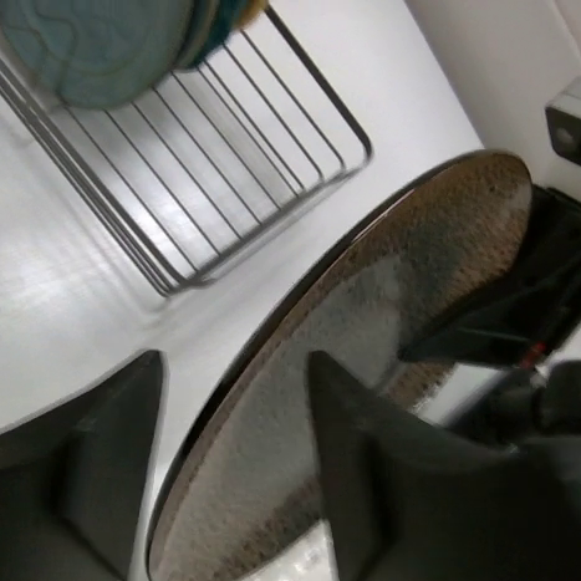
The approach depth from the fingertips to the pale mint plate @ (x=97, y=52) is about 336 mm.
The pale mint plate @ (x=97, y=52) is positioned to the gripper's left.
